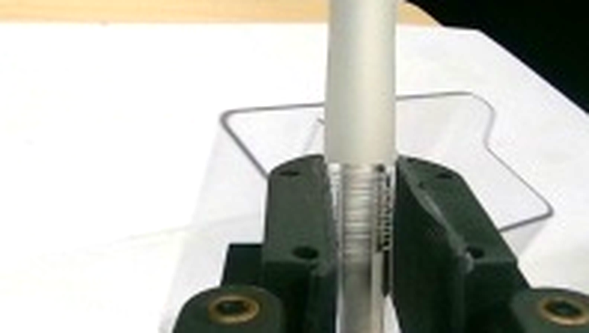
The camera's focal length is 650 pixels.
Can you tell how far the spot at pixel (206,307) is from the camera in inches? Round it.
3 inches

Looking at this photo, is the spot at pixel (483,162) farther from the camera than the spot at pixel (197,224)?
Yep

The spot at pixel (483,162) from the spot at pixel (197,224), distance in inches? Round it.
5 inches

